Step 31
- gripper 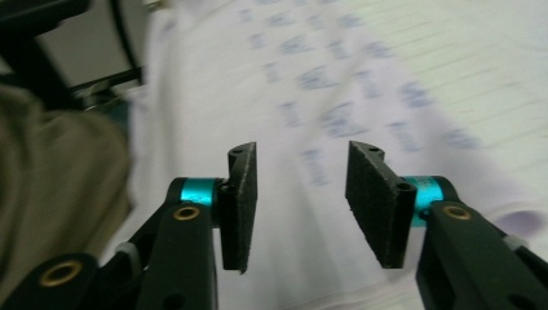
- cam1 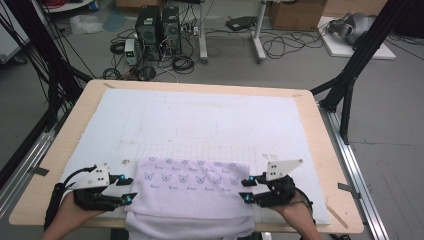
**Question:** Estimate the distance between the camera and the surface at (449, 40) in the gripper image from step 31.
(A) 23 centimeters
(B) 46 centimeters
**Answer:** A

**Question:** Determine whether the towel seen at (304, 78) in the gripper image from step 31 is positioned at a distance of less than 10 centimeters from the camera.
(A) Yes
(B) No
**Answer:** B

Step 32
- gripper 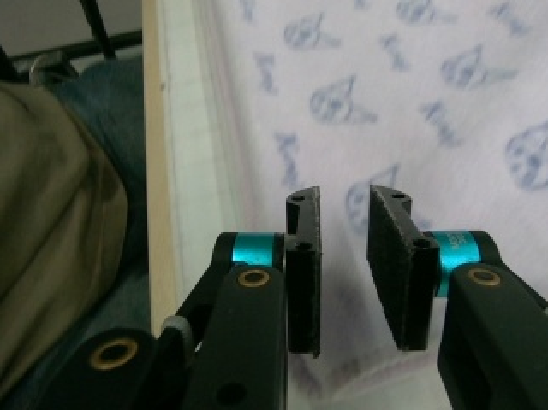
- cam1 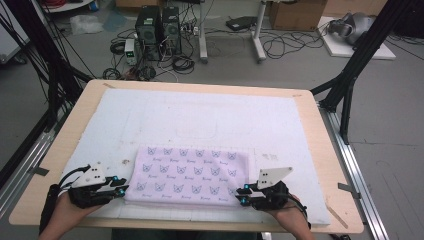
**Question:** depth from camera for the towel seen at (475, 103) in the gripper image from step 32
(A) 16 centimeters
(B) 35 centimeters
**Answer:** A

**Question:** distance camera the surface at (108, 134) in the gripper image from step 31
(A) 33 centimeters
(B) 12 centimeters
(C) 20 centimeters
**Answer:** A

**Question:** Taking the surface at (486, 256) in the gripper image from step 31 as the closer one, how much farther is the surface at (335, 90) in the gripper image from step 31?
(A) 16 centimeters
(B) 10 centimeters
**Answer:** A

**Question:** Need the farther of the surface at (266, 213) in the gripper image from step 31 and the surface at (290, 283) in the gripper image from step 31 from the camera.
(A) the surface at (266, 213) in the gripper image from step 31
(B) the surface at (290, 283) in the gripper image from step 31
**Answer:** A

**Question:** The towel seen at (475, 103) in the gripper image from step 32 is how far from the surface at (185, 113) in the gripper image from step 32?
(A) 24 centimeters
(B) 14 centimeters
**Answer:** B

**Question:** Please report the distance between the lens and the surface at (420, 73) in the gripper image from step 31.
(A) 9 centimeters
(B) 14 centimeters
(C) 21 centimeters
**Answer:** C

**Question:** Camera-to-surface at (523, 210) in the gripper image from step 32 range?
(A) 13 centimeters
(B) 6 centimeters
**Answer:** A

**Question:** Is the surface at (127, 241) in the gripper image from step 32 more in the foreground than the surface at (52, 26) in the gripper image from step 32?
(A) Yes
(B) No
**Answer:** A

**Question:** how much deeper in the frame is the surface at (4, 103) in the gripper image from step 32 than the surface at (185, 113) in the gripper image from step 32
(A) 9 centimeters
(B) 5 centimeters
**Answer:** A

